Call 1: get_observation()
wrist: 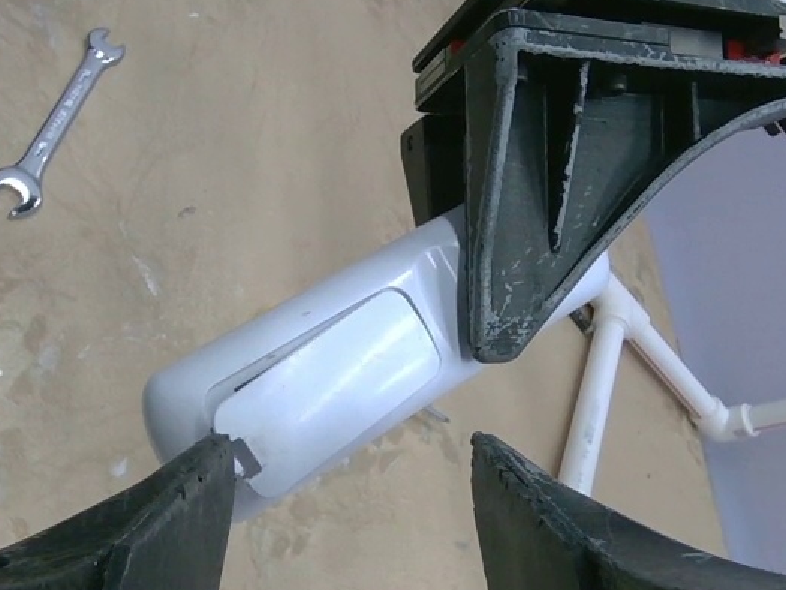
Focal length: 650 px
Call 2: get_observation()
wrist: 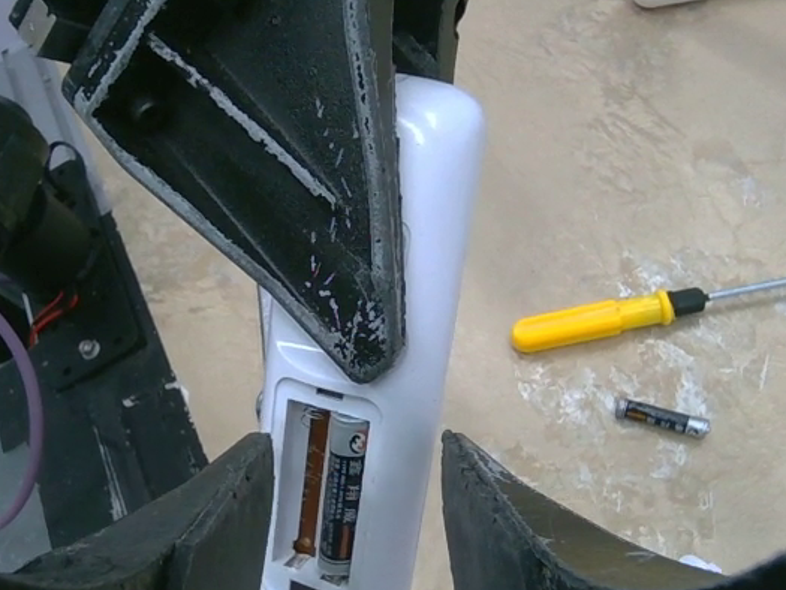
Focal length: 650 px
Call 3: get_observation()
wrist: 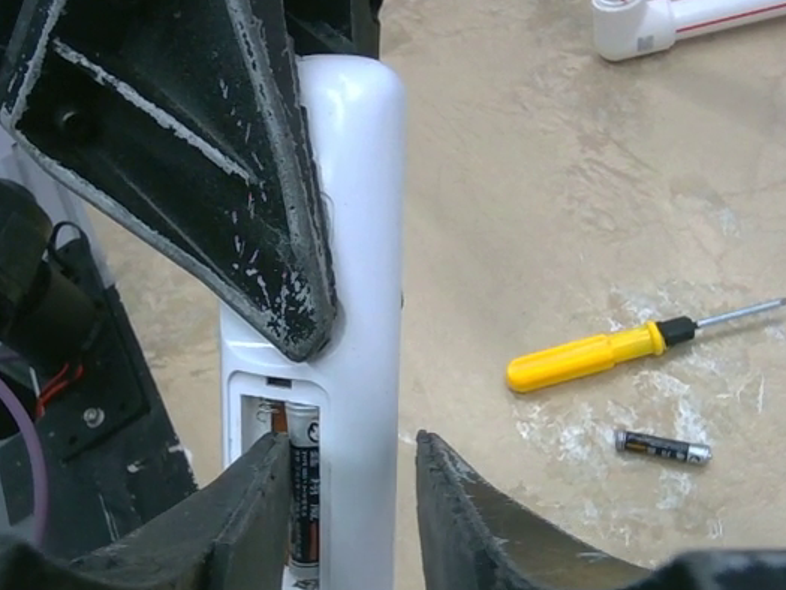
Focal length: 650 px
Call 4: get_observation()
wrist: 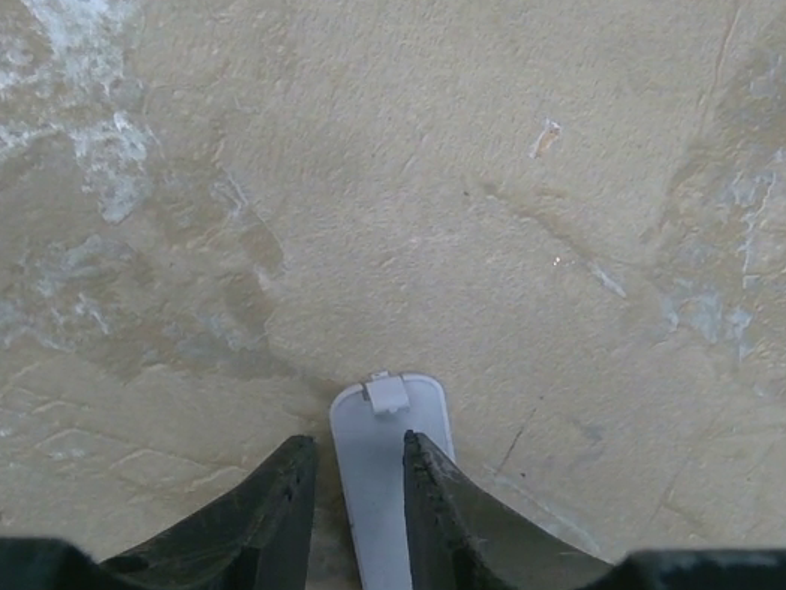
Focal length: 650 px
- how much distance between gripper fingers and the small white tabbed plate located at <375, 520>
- around 21 millimeters
